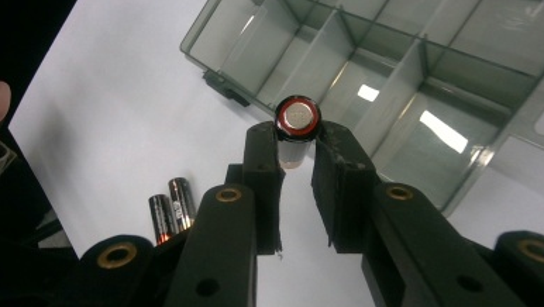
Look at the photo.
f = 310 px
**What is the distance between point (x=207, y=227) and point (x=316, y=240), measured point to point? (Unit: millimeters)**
133 millimeters.

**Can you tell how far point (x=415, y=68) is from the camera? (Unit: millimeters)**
152 millimeters.

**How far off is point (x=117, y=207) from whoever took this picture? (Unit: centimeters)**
28.0 centimeters.

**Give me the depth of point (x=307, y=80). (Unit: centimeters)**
17.8 centimeters.

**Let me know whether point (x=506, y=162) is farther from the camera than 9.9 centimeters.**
Yes.

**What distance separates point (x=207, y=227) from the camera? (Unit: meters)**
0.062 meters.

